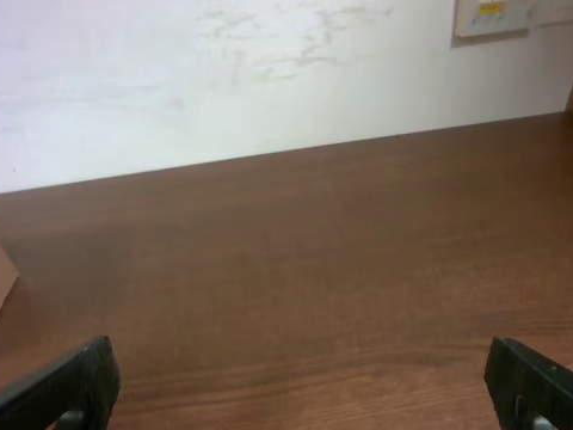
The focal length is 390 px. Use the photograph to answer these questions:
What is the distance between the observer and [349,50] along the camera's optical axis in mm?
555

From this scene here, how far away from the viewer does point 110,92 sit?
554mm

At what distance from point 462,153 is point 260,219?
315mm

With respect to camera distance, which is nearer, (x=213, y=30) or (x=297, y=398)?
(x=297, y=398)

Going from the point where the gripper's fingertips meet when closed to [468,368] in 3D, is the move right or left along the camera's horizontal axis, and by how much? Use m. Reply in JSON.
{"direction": "right", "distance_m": 0.125}

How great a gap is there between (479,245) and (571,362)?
13.8 cm

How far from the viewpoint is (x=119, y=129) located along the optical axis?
58.4cm

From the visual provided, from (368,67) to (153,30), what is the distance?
0.304 m

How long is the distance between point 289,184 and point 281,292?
206 millimetres

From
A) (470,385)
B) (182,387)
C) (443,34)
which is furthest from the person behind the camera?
(443,34)

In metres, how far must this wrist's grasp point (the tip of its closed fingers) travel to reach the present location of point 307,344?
0.218

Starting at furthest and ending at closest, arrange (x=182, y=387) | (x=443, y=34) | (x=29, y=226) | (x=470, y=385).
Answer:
(x=443, y=34)
(x=29, y=226)
(x=182, y=387)
(x=470, y=385)

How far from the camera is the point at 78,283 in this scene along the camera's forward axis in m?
0.402

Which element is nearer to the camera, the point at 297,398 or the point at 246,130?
the point at 297,398

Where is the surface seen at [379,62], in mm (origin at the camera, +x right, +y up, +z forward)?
(138, 226, 568)

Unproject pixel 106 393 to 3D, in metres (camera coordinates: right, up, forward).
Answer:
(-0.042, -0.042, 0.092)

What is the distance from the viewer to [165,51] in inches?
20.95

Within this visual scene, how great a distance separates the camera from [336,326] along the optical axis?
1.029ft

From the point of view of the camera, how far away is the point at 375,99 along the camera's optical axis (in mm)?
598

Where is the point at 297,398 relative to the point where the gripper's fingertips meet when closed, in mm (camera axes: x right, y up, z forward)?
(4, -91, 171)

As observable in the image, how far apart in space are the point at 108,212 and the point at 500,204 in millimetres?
491

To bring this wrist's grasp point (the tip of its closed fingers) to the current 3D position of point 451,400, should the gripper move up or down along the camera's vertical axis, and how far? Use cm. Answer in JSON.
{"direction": "down", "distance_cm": 8.8}

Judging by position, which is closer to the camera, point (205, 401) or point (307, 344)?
point (205, 401)

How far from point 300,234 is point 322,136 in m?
0.248

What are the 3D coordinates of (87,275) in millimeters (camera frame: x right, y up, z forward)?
(-206, -63, 411)

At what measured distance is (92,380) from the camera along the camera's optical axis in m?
0.086

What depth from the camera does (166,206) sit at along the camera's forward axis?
517 mm
